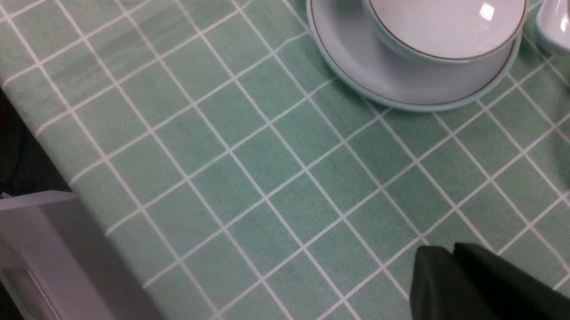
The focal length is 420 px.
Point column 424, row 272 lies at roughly 0.10 meters from the camera.
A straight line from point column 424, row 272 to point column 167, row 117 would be 0.28 meters long.
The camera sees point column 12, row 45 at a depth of 0.34 meters.
